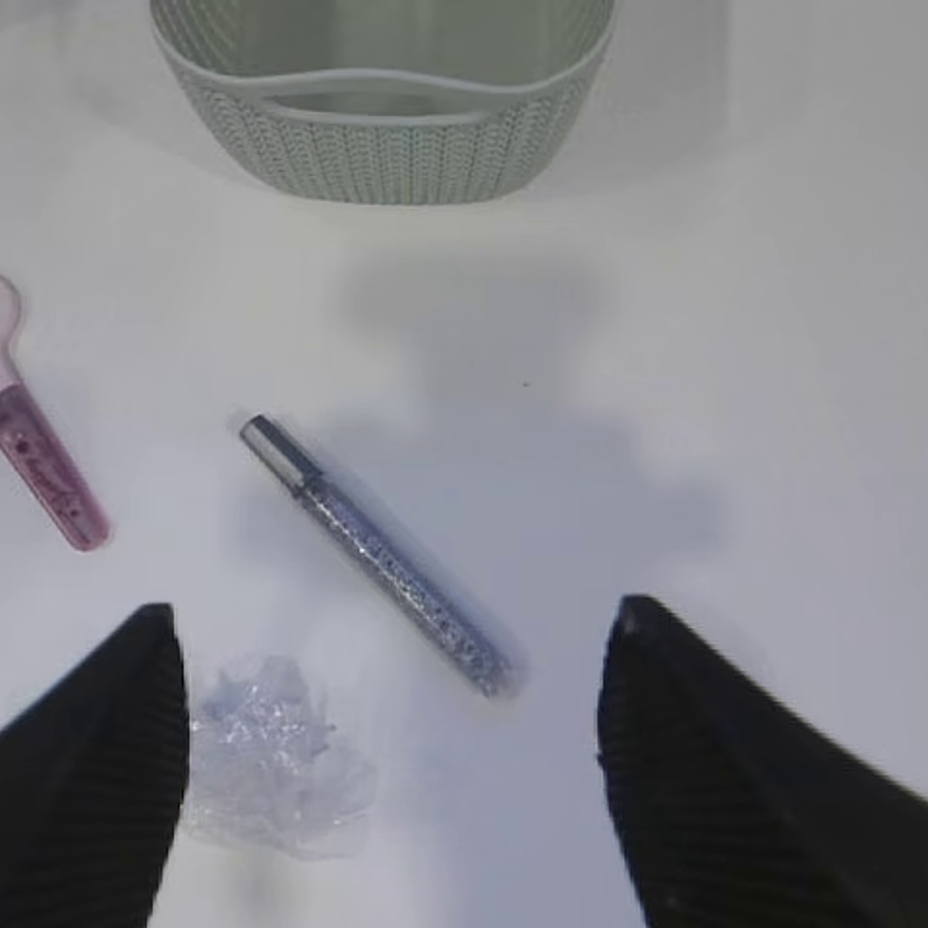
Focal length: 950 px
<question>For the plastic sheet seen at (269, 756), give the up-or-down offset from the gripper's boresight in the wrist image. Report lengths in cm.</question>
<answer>About 15.9cm down.</answer>
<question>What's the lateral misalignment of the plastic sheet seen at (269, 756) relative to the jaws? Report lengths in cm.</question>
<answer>Estimate: 3.8cm to the left.</answer>
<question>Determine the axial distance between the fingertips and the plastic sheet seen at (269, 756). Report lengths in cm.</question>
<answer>14.7cm along the approach axis.</answer>
